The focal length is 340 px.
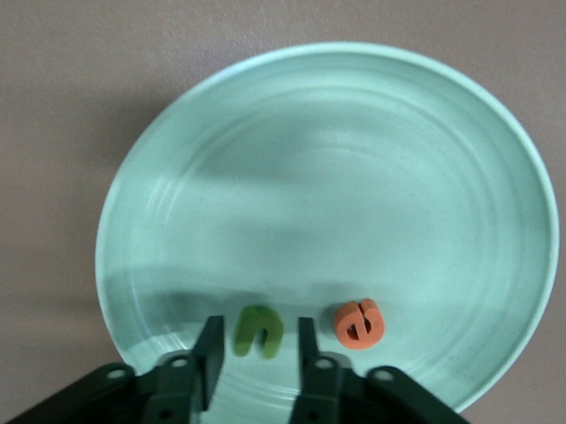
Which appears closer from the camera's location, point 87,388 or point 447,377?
point 87,388

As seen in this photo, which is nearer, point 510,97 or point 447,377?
point 510,97

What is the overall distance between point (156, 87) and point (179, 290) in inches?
3.70

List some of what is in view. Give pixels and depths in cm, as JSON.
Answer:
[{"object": "green plate", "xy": [354, 176], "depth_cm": 15.8}]

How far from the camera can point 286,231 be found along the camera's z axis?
6.47 inches

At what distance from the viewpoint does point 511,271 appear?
16.1cm

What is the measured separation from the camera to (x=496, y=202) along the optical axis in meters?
0.154

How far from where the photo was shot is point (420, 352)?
18.3cm

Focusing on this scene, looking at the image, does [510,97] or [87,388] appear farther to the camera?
[510,97]

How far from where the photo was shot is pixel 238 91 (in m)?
0.130

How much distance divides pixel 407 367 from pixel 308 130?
0.137 m

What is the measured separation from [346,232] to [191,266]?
77 mm

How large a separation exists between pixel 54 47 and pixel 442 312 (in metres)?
0.217

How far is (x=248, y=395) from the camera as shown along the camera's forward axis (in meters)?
0.183

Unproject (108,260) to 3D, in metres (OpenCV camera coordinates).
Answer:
(-0.074, 0.020, 0.143)

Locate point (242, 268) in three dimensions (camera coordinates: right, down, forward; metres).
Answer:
(-0.021, 0.027, 0.169)

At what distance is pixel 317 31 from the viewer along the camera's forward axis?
0.141 metres

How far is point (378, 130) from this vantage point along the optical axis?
0.150m
